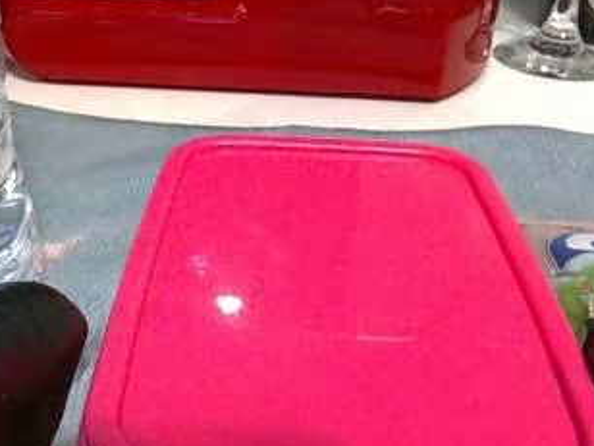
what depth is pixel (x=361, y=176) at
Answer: About 131 mm from the camera.
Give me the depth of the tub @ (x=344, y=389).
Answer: Its depth is about 87 mm.
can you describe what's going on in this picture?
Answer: a bright pink lid or container with rounded corners sits on a grey-blue cloth, with a glossy red object behind it on a white surface. there's clear glassware at the left edge and the base of a glass at the top right. a dark rounded object pokes in at the lower left, and something with a blue and white marking is partly visible on the right.
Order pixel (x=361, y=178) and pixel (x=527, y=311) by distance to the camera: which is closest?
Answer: That would be pixel (x=527, y=311).
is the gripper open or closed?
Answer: can't tell for sure, since only one dark shape that might be a finger shows at the lower left.
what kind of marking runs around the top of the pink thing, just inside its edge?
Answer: a thin line following the rim
